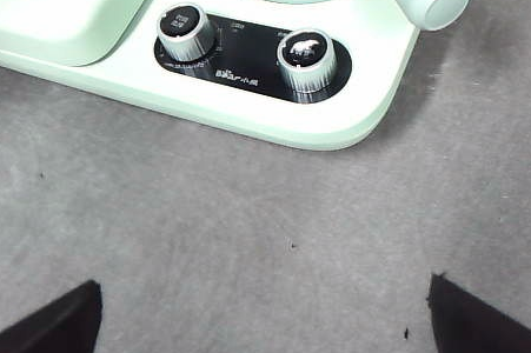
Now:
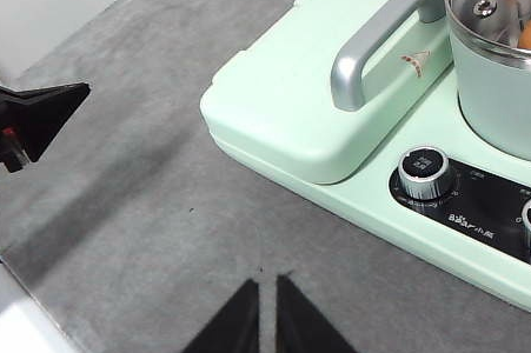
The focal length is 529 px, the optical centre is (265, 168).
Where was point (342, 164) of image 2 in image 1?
[98, 38]
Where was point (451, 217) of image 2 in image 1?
[218, 73]
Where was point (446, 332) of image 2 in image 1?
[236, 188]
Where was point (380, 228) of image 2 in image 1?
[154, 101]
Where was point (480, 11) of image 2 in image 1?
out of view
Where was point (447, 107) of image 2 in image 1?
out of view
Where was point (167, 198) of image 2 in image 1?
out of view
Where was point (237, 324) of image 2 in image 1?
on the gripper
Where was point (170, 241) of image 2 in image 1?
out of view
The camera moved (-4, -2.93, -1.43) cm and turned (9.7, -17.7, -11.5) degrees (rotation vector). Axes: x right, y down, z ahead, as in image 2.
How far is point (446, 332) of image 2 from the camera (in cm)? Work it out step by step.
Match in image 1: (236, 188)
Lens distortion: small
Corrected for the turn = (236, 188) rotated by (-9.7, 17.7, 11.5) degrees = (390, 292)
Shift in x = 390 - 446 = -56 px
Pixels from centre = 390 - 265 = 125 px
Depth = (focal length * move right - pixels from centre * move ahead) / shift = (529 * (-4) - 125 * (-1.43)) / (-56) = (-2116 - (-178.75)) / (-56) = -1937.25 / (-56) = 34.6 cm
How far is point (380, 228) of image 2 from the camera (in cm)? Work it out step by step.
Match in image 1: (154, 101)
Lens distortion: small
Corrected for the turn = (154, 101) rotated by (-9.7, 17.7, 11.5) degrees = (325, 187)
Shift in x = 325 - 380 = -55 px
Pixels from centre = 325 - 265 = 60 px
Depth = (focal length * move right - pixels from centre * move ahead) / shift = (529 * (-4) - 60 * (-1.43)) / (-55) = (-2116 - (-85.8)) / (-55) = -2030.2 / (-55) = 36.9 cm
